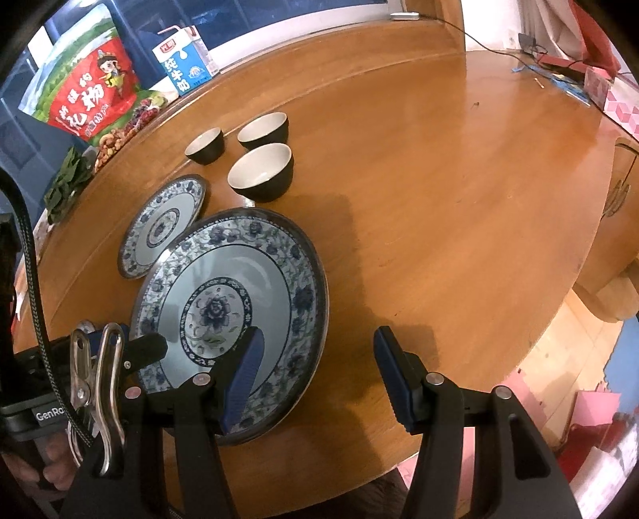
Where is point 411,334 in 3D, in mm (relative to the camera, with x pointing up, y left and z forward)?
(-38, -52, 127)

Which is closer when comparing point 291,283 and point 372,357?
point 372,357

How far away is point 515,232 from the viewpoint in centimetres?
13.4

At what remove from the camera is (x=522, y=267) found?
0.401 feet

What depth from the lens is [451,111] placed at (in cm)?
21.9

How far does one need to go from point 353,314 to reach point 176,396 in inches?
4.15

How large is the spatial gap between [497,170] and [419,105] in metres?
0.14

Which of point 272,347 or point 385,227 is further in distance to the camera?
point 385,227

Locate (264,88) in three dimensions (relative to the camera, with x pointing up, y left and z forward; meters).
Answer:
(0.269, 0.082, 0.289)

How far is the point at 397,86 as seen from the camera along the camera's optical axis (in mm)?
278

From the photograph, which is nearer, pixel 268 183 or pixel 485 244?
pixel 485 244

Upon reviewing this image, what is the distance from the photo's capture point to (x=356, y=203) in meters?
0.18

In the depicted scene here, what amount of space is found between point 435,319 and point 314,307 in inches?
2.75

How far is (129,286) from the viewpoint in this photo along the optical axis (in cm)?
21.8

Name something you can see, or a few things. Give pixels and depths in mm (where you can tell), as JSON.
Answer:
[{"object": "milk carton", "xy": [183, 64]}, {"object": "smaller plate", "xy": [163, 223], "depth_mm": 245}, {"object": "red snack bag", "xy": [86, 96]}, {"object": "large plate", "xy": [231, 303], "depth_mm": 162}]

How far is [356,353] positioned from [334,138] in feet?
0.70

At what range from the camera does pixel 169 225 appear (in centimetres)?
23.8

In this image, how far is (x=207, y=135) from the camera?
285 millimetres
